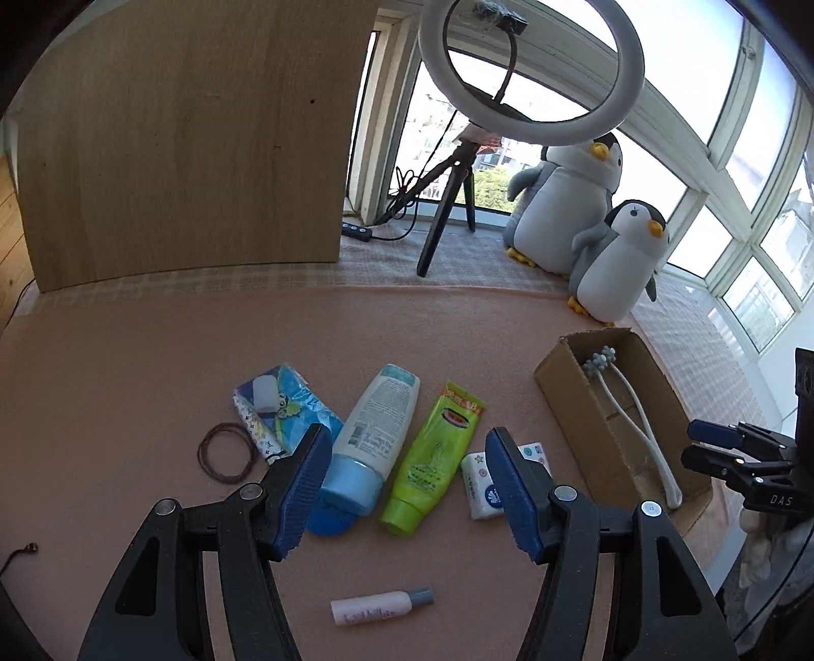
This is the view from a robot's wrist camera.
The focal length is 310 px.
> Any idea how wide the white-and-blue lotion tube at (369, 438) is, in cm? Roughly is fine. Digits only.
5
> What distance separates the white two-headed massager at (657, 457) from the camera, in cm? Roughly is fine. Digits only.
27
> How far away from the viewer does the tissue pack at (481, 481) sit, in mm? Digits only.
225
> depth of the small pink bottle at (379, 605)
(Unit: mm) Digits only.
158
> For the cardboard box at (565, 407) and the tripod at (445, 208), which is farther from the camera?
tripod
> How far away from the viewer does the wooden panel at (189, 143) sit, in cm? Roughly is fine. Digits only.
23
